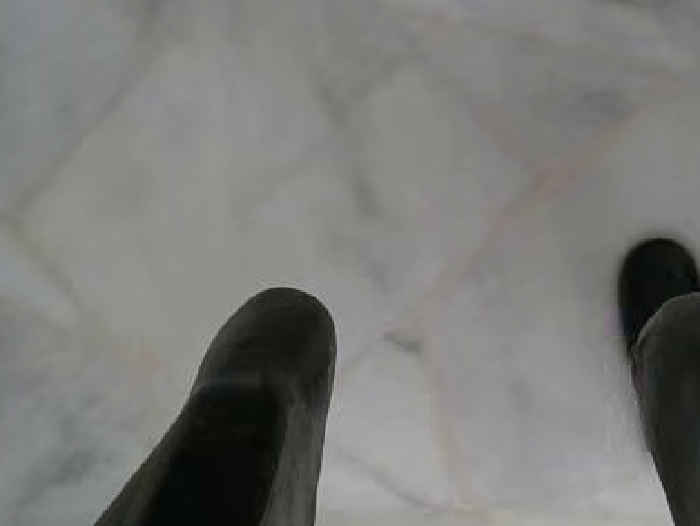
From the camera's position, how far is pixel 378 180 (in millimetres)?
639

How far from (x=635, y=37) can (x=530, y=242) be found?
184 millimetres

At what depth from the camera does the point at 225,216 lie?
2.218ft

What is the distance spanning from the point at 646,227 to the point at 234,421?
577mm

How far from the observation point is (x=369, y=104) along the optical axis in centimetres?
63.5

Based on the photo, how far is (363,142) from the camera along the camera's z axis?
63.9cm

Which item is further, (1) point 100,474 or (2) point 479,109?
(1) point 100,474

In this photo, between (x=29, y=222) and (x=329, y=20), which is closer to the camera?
(x=329, y=20)

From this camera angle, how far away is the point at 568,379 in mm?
609

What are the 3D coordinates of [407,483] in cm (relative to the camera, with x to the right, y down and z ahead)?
(5.1, 19.9, 64.9)

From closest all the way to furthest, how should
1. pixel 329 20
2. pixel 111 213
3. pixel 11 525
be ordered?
pixel 329 20 < pixel 111 213 < pixel 11 525

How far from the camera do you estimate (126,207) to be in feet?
2.295

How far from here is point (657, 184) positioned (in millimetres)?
581

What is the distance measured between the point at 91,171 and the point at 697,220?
1.754 feet

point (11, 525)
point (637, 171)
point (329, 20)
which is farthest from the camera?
point (11, 525)

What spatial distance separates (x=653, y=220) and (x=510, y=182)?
12.2cm

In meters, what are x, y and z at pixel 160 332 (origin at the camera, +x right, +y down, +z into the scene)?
(-0.173, 0.066, 0.700)

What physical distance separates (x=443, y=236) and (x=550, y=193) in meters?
0.097

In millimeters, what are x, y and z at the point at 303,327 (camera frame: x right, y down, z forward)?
(-6, 9, 97)

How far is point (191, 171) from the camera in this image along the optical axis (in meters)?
0.681

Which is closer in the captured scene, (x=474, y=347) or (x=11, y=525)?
(x=474, y=347)

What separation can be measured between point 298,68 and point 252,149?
0.080 m

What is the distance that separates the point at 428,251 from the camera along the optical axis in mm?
632
